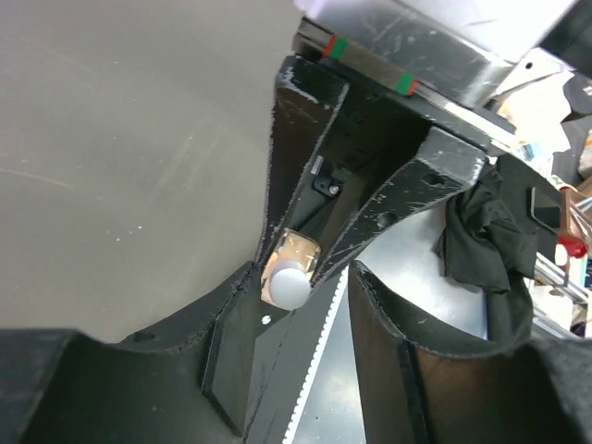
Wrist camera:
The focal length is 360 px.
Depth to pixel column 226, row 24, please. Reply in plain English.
From the viewpoint of this photo, pixel column 226, row 24 is 21.5 inches away.

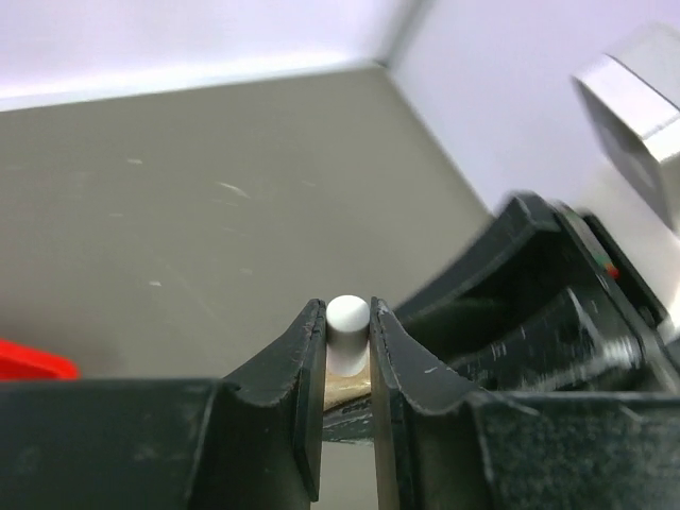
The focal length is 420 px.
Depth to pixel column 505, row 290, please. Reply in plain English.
From the viewpoint of this photo, pixel column 505, row 290 is 6.4 inches away.

